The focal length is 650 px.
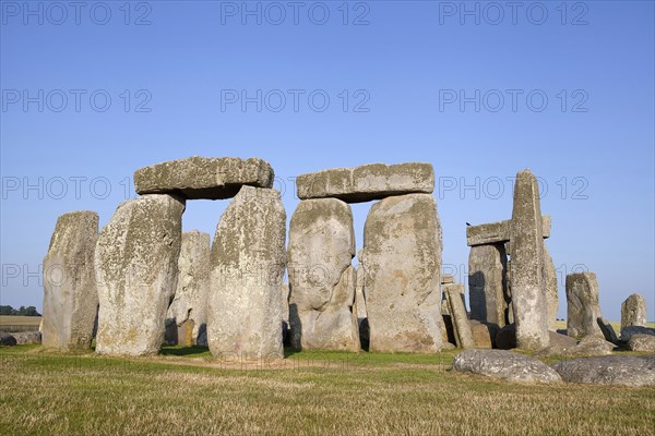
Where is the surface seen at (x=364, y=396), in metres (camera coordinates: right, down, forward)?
(0.40, 1.94, 7.11)

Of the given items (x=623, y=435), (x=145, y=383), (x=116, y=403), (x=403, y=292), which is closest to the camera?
(x=623, y=435)

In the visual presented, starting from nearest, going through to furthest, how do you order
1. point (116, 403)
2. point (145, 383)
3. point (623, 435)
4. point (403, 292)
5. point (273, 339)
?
point (623, 435) → point (116, 403) → point (145, 383) → point (273, 339) → point (403, 292)

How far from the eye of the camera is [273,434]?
16.5 feet

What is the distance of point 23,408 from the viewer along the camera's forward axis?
19.1 feet

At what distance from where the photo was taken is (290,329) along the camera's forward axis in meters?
16.9

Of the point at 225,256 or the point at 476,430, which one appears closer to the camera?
the point at 476,430

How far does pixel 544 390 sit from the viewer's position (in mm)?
7730

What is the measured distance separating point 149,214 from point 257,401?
6.72 metres

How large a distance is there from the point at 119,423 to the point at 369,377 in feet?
14.9

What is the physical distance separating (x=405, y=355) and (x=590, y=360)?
19.0ft

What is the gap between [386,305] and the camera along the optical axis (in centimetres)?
1591

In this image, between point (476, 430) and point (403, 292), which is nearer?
point (476, 430)

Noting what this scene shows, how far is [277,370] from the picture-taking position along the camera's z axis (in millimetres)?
10273

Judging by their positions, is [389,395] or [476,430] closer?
[476,430]

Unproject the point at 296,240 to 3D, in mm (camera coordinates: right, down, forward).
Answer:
(-815, 586, 17125)

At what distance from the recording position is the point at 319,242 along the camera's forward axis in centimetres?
1689

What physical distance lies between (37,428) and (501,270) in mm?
19249

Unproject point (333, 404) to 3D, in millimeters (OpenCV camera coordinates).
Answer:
(59, 1841, 6430)

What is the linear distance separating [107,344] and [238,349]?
2.58 m

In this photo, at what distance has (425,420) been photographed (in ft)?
18.3

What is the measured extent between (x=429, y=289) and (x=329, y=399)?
360 inches

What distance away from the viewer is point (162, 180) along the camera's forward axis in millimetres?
12508
